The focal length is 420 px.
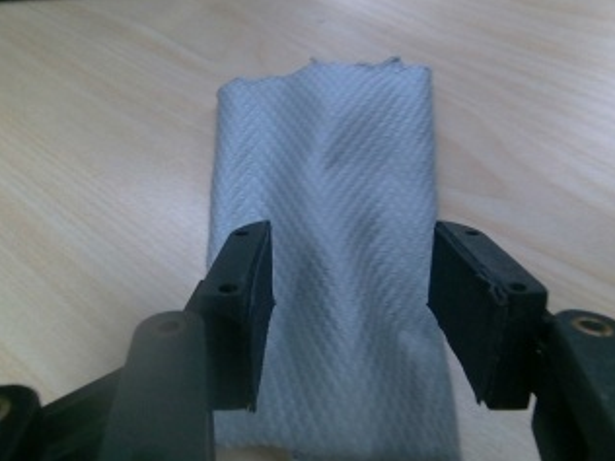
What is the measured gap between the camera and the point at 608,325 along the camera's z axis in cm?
6.3

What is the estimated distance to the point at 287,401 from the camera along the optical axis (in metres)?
0.109

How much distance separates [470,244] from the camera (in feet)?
0.266

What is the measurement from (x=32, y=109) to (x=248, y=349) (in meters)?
0.153

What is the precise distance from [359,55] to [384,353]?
5.03 inches

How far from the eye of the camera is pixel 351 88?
0.498 feet

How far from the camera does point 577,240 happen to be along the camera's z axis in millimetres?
137

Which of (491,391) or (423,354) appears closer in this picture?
(491,391)

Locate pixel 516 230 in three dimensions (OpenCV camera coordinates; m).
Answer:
(0.070, 0.000, 0.139)

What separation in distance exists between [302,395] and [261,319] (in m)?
0.039

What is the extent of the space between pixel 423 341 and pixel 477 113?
9.7 centimetres

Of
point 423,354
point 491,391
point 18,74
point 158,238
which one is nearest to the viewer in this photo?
point 491,391

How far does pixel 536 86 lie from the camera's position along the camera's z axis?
17.1cm

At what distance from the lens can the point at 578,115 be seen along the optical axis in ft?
0.537

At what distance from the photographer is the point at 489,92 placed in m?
0.170

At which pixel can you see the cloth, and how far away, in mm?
(341, 150), 138 mm

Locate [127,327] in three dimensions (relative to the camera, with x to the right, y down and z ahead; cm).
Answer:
(-5.3, 2.9, 12.4)

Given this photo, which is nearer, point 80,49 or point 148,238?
point 148,238
